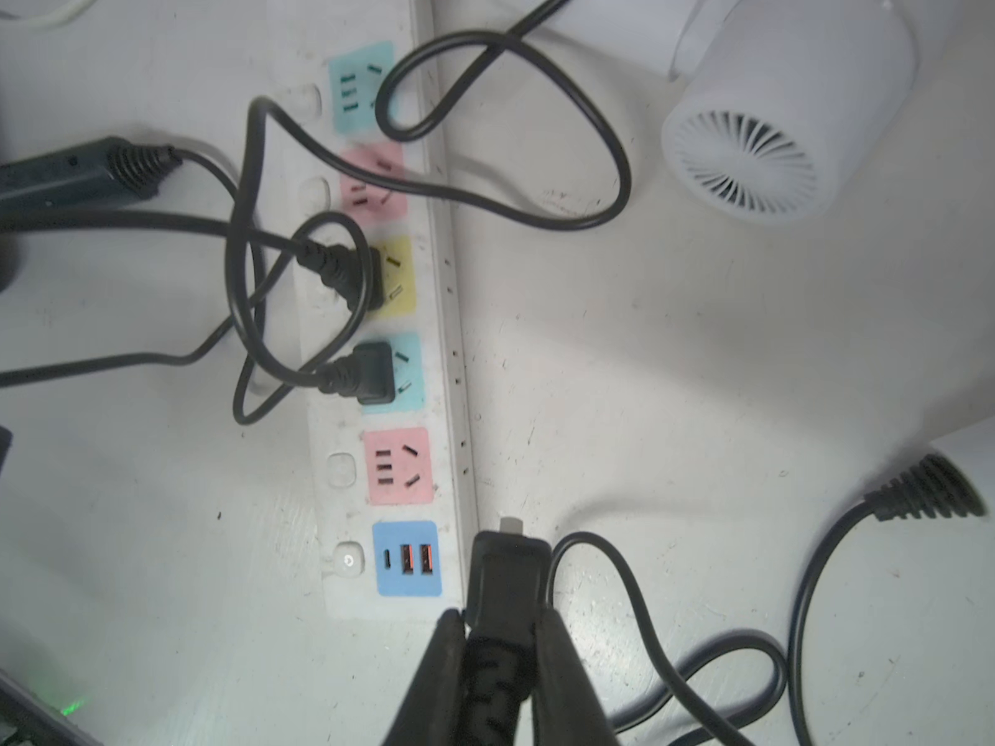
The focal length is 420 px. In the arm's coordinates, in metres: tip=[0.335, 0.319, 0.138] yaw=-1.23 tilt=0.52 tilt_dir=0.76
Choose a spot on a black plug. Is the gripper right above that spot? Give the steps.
Black plug: pixel (509, 567)
Going straight down, the gripper lands at: (488, 626)
Gap right in the picture ≈ 0.004 m
Gap up in the picture ≈ 0.012 m
Picture right, in the arm's axes = (cos(yaw), sin(yaw)) = (cos(-1.23), sin(-1.23)) = (0.334, -0.942)
Picture up, in the arm's axes = (-sin(yaw), cos(yaw)) = (0.942, 0.334)
Move = gap right × picture right + gap up × picture up = 0.004 × (0.334, -0.942) + 0.012 × (0.942, 0.334) = (0.013, 0.000) m
Target = tip + move = (0.335, 0.319) + (0.013, 0.000) = (0.348, 0.319) m
Length of the move = √(0.013² + 0.000²) = 0.013 m
Lined up (within 0.02 m)? 0.013 < 0.02, so yes
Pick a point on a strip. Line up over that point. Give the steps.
Strip: pixel (347, 420)
Going straight down, the gripper lands at: (488, 626)
Gap right in the picture ≈ -0.089 m
Gap up in the picture ≈ 0.035 m
Picture right, in the arm's axes = (cos(yaw), sin(yaw)) = (cos(-1.23), sin(-1.23)) = (0.334, -0.942)
Picture up, in the arm's axes = (-sin(yaw), cos(yaw)) = (0.942, 0.334)
Move = gap right × picture right + gap up × picture up = -0.089 × (0.334, -0.942) + 0.035 × (0.942, 0.334) = (0.003, 0.096) m
Target = tip + move = (0.335, 0.319) + (0.003, 0.096) = (0.338, 0.415) m
Length of the move = √(0.003² + 0.096²) = 0.096 m
Lined up before moving (within 0.02 m)? 0.096 ≥ 0.02, so no
